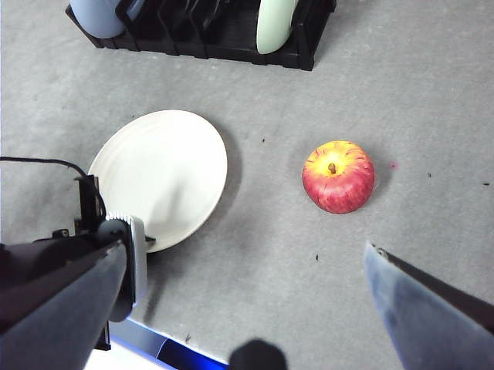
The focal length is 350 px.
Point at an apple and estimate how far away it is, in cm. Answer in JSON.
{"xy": [339, 177], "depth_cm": 33.3}
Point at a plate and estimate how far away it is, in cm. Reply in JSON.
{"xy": [158, 173], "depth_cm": 47.4}
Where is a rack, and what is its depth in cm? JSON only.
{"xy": [232, 39], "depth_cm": 52.8}
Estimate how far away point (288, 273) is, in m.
0.373
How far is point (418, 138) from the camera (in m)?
0.392
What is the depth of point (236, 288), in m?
0.381
